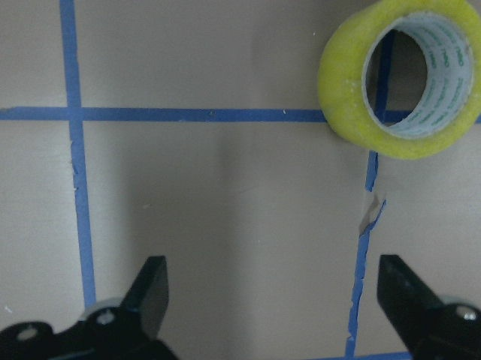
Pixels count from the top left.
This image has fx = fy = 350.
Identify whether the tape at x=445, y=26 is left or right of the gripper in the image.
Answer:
right
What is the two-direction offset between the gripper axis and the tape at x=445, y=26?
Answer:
11.9 cm to the right, 12.2 cm up.
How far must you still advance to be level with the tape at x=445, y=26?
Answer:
Roughly 10.5 cm.
